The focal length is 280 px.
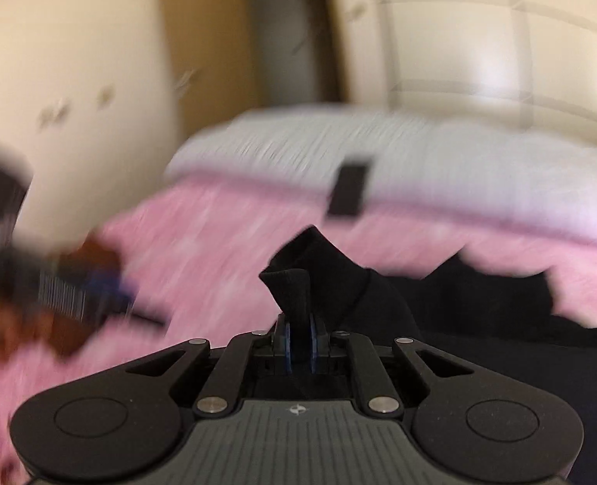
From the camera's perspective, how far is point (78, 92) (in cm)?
109.1

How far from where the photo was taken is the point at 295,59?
1858 millimetres

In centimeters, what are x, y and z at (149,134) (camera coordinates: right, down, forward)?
(-94.0, -69.2, 156.6)

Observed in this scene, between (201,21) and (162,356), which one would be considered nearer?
(162,356)

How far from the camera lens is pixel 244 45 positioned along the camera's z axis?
177.8 cm

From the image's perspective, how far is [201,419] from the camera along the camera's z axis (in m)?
0.05

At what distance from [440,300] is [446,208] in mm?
253

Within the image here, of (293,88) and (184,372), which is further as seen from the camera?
(293,88)

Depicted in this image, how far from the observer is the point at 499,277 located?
0.32m

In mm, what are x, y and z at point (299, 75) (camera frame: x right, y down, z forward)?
(8, -1261, 1920)

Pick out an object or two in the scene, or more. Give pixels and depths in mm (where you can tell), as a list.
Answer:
- brown garment (67, 339): 331 mm
- sweater (475, 302): 304 mm
- black sleeve cuff (297, 290)

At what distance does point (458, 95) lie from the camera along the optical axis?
1.37m

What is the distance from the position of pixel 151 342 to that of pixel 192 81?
1818mm

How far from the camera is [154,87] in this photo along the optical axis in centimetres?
146.7

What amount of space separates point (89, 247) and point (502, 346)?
821mm

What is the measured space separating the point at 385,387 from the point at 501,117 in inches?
75.10

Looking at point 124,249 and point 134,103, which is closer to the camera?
point 124,249

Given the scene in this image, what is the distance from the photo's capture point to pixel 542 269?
0.34 metres
